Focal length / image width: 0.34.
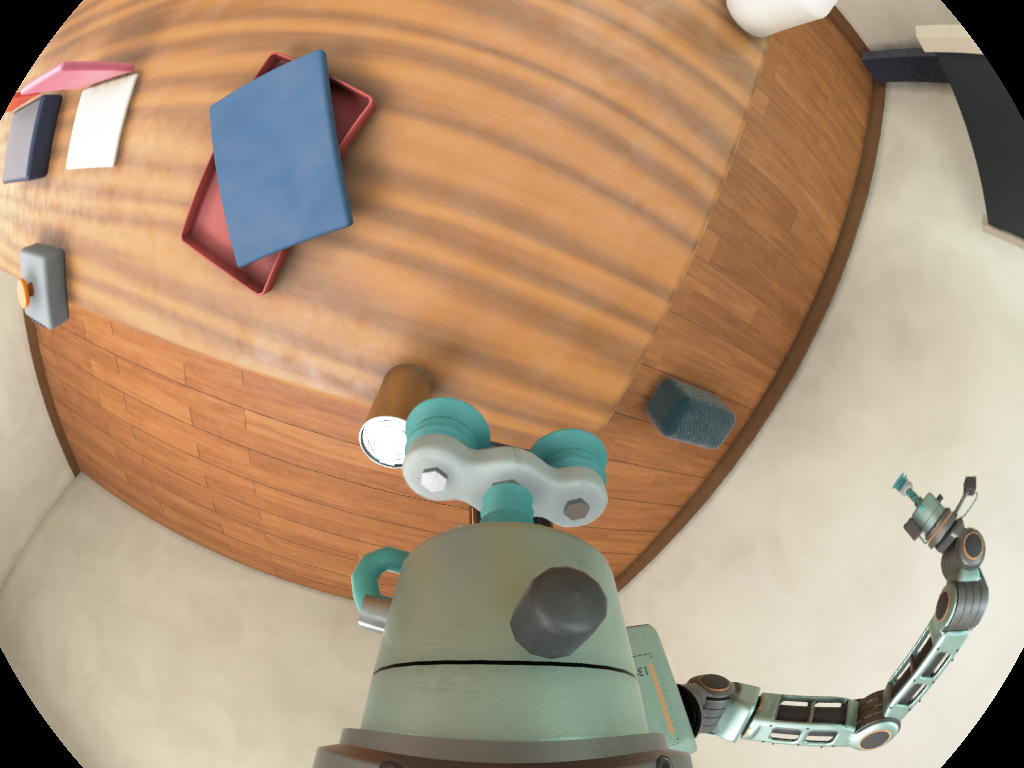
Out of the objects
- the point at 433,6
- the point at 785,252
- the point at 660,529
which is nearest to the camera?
the point at 433,6

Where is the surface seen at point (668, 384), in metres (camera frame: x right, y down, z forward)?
(0.623, 0.002, 1.287)

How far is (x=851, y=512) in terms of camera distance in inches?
33.63

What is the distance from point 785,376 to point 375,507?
2160 mm

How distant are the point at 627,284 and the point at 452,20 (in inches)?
12.86

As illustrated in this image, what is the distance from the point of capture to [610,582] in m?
0.061

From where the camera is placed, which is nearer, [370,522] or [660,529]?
[370,522]

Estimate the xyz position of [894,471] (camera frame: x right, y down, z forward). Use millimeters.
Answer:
(1471, 337, 711)

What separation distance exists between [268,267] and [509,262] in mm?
251

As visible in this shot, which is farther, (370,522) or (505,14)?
(370,522)

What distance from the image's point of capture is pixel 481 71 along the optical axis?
8.78 inches

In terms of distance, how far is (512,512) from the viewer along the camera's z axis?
0.091 metres

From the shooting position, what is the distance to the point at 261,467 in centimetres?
137.9

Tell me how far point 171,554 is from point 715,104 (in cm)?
343.6

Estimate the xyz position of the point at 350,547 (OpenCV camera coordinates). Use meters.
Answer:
(-0.935, 0.947, 1.708)

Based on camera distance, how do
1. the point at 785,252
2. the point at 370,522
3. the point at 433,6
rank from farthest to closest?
the point at 370,522, the point at 785,252, the point at 433,6

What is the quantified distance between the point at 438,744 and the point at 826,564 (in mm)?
1721

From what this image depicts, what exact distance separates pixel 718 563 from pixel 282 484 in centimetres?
229.9

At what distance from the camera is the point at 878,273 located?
0.878m

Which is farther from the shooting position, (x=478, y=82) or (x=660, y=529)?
(x=660, y=529)

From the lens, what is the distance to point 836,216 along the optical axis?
103.4 cm

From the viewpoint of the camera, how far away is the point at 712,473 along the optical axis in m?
1.691

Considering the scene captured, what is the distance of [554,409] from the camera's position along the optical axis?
404 mm
